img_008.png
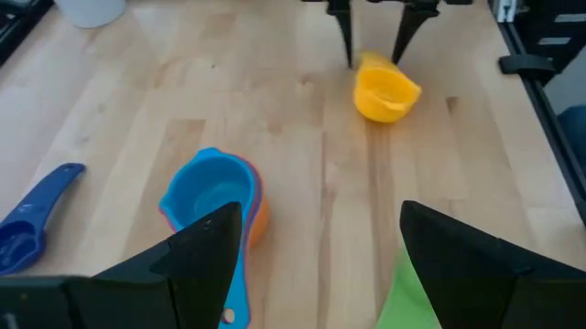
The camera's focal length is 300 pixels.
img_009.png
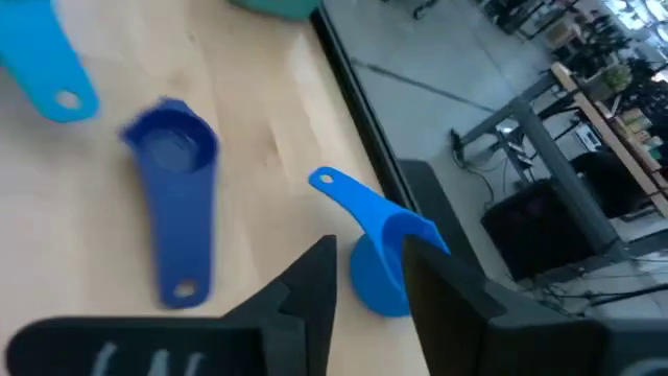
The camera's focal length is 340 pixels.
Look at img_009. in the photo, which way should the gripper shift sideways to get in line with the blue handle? left
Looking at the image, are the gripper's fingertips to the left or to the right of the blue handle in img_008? right
